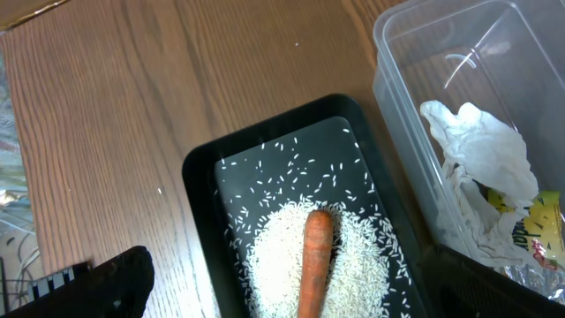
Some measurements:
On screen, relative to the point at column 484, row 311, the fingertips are higher.
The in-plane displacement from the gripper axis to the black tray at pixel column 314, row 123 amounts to 3.3 centimetres right and 2.9 centimetres down.
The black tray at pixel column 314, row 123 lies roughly 22.9 centimetres from the fingertips.
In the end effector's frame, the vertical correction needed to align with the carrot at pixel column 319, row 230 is 10.5 centimetres down.
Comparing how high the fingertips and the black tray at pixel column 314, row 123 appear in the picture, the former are lower.
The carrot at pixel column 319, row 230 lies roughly 17.7 centimetres from the fingertips.
